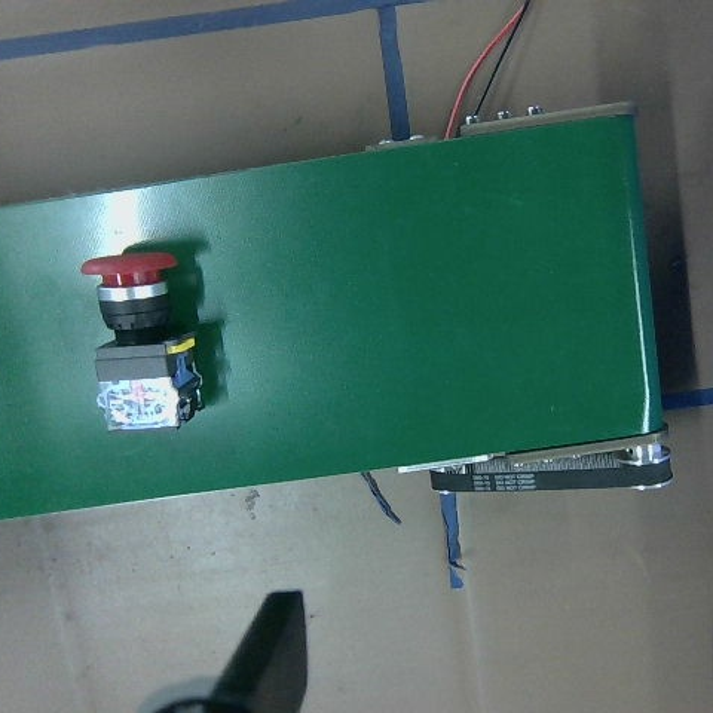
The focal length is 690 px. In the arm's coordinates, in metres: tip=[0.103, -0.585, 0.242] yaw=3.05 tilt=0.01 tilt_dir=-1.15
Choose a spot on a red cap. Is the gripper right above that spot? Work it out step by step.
Red cap: at (134, 268)
Where the gripper would land: (483, 438)
Error right in the picture ≈ -0.154 m
Error up in the picture ≈ 0.086 m
Picture right, in the arm's axes = (cos(yaw), sin(yaw)) = (cos(3.05), sin(3.05)) = (-0.996, 0.091)
Picture up, in the arm's axes = (-sin(yaw), cos(yaw)) = (-0.091, -0.996)
Move = error right · picture right + error up · picture up = -0.154 · (-0.996, 0.091) + 0.086 · (-0.091, -0.996) = (0.146, -0.100) m
New position = tip + move = (0.103, -0.585) + (0.146, -0.100) = (0.249, -0.685) m
Length of the move = √(0.146² + (-0.100)²) = 0.177 m
Lined up (within 0.02 m)? 0.177 ≥ 0.02, so no
